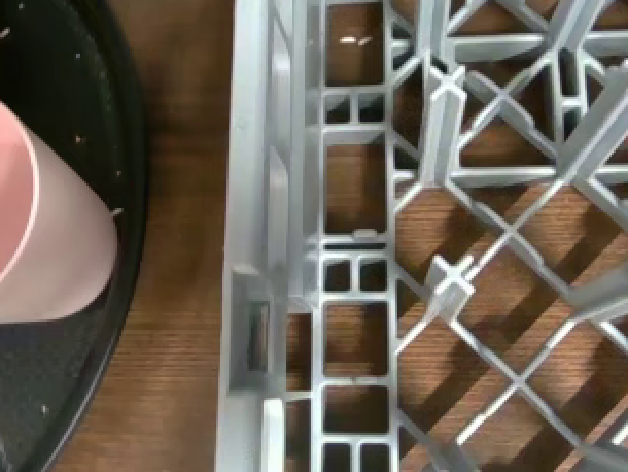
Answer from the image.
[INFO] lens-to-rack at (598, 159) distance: 0.23m
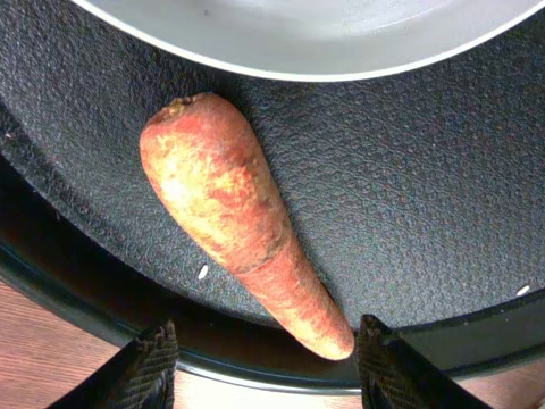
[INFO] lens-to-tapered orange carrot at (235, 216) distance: 0.10m
